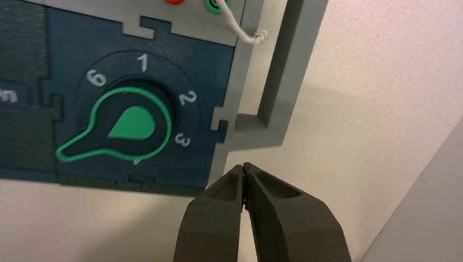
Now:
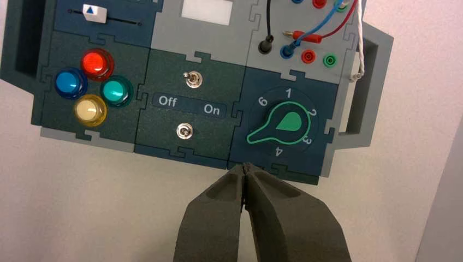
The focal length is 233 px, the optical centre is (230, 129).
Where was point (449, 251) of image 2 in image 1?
[410, 243]
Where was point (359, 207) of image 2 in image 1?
[335, 200]
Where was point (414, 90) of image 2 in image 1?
[431, 74]
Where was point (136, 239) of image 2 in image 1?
[78, 239]
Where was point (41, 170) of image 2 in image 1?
out of view
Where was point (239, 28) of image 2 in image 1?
out of view
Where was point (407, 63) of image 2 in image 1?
[436, 37]
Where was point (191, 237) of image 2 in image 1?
on the gripper
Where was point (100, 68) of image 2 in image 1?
out of view
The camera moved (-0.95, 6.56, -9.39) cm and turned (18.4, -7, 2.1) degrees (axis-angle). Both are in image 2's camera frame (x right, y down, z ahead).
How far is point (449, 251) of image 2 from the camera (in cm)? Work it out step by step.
Match in image 1: (410, 243)
Lens distortion: small
With the camera's turn undone = (410, 243) rotated by (-18.4, 7, -2.1) degrees = (530, 374)
Shift in y = 374 - 251 = 123 px
Pixels from centre = 374 - 129 = 245 px
Depth = (focal length * move down - pixels from centre * move ahead) / shift = (233 * 6.56 - 245 * (-9.39)) / 123 = (1528.48 - (-2300.55)) / 123 = 3829.03 / 123 = 31.1 cm
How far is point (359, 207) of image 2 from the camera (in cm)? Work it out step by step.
Match in image 1: (335, 200)
Lens distortion: small
With the camera's turn undone = (335, 200) rotated by (-18.4, 7, -2.1) degrees = (400, 298)
Shift in y = 298 - 207 = 91 px
Pixels from centre = 298 - 129 = 169 px
Depth = (focal length * move down - pixels from centre * move ahead) / shift = (233 * 6.56 - 169 * (-9.39)) / 91 = (1528.48 - (-1586.91)) / 91 = 3115.39 / 91 = 34.2 cm
